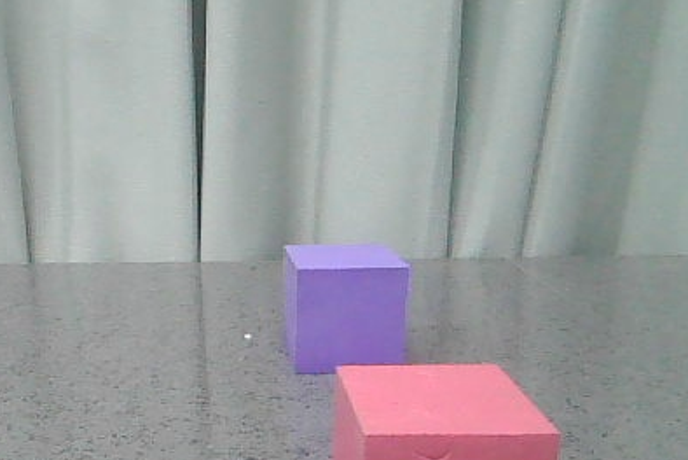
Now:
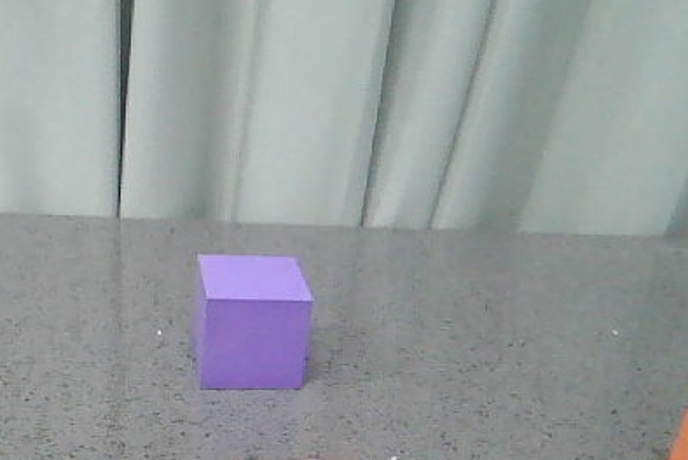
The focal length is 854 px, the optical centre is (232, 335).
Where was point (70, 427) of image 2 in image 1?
[162, 405]
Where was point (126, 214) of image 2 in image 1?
[207, 258]
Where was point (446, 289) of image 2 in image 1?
[547, 296]
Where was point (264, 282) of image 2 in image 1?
[356, 258]
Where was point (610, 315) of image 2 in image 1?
out of view
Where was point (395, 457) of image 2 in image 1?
hidden
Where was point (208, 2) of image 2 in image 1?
[279, 42]
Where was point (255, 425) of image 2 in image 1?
hidden
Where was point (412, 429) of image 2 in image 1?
[532, 397]
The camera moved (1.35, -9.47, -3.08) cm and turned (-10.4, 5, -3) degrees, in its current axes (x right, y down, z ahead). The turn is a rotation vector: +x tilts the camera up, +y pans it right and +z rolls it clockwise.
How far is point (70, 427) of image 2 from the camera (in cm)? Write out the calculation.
In image 1: (162, 405)
Lens distortion: small
Corrected for the turn = (162, 405) rotated by (10.4, -5, 3) degrees = (86, 244)
Shift in y = 244 − 427 = -183 px
Pixels from centre = 244 − 335 = -91 px
Depth = (focal length × move down − pixels from centre × move ahead) ÷ shift = (854 × (-9.47) − (-91) × (-3.08)) ÷ (-183) = (-8087.38 − 280.28) ÷ (-183) = -8367.66 ÷ (-183) = 45.7 cm
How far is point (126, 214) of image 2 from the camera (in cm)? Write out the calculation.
In image 1: (207, 258)
Lens distortion: small
Corrected for the turn = (207, 258) rotated by (10.4, -5, 3) degrees = (138, 93)
Shift in y = 93 − 214 = -121 px
Pixels from centre = 93 − 335 = -242 px
Depth = (focal length × move down − pixels from centre × move ahead) ÷ shift = (854 × (-9.47) − (-242) × (-3.08)) ÷ (-121) = (-8087.38 − 745.36) ÷ (-121) = -8832.74 ÷ (-121) = 73.0 cm
